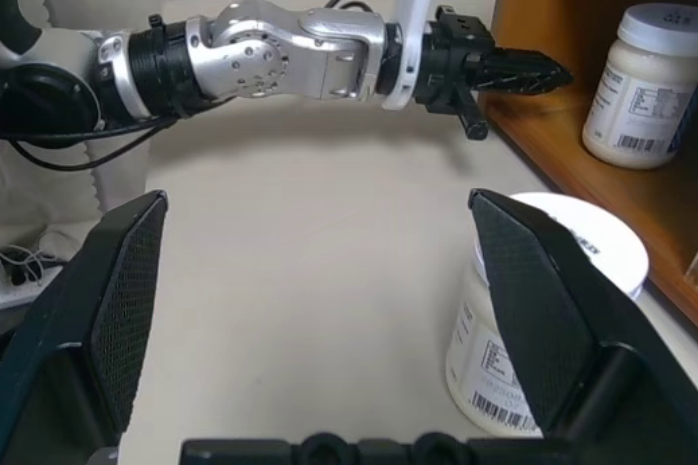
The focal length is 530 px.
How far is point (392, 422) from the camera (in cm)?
21.9
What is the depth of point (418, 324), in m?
0.257
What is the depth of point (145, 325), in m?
0.091
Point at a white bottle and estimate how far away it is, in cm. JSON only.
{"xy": [661, 57], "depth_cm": 28.1}
